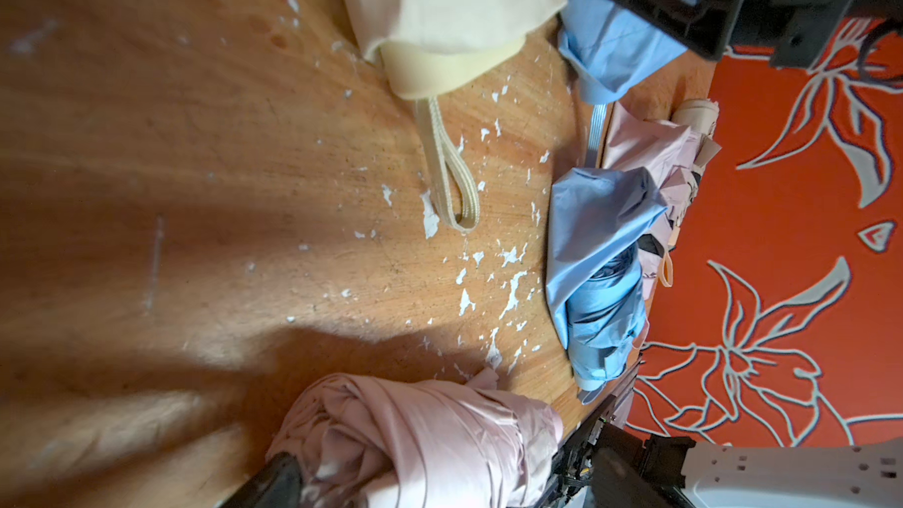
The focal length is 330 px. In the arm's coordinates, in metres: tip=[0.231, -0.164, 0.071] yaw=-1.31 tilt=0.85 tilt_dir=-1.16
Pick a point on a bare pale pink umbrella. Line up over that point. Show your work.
Bare pale pink umbrella: at (407, 470)
Where the gripper would land: (405, 437)
Offset right in the picture ≈ -0.005 m
Offset up in the picture ≈ -0.006 m
Picture right, in the arm's axes = (cos(yaw), sin(yaw)) = (cos(-1.31), sin(-1.31)) = (0.258, -0.966)
Picture up, in the arm's axes = (-sin(yaw), cos(yaw)) = (0.966, 0.258)
Move = offset right × picture right + offset up × picture up = -0.005 × (0.258, -0.966) + (-0.006) × (0.966, 0.258) = (-0.007, 0.003) m
Goal = tip + move = (0.231, -0.164) + (-0.007, 0.003) = (0.224, -0.161) m
Distance to move = √((-0.007)² + 0.003²) = 0.008 m
Already lined up (within 0.02 m)? 0.008 < 0.02, so yes
